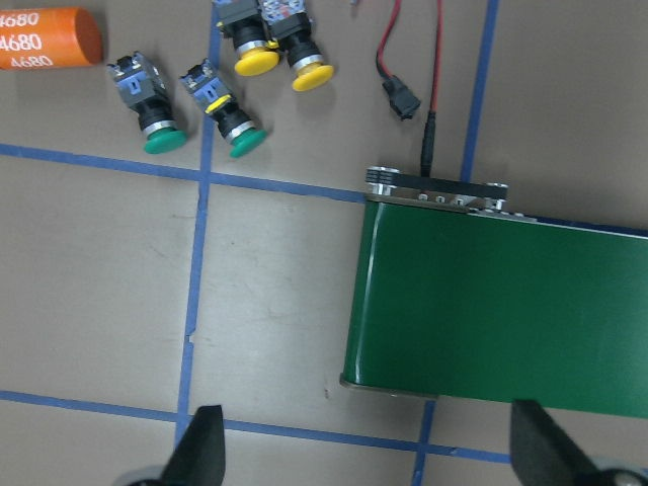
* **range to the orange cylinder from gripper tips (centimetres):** 40
